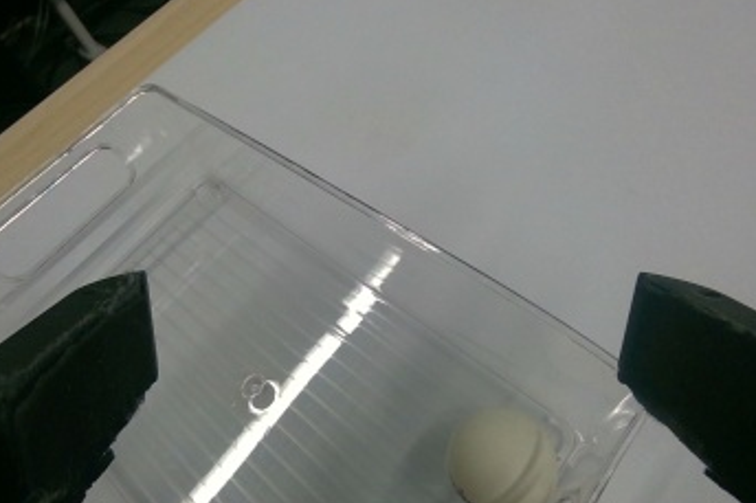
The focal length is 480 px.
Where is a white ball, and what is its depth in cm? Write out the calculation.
Location: (502, 455)
Edge pixels: (449, 464), (554, 464)
Size in the image = 554 - 449 = 105 px
Actual size ≈ 3.8 cm
Distance = focal length * actual size / size in the image = 480 * 3.8 / 105 = 17.4 cm
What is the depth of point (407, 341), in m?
0.239
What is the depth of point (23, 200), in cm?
33.2
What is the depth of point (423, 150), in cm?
29.4
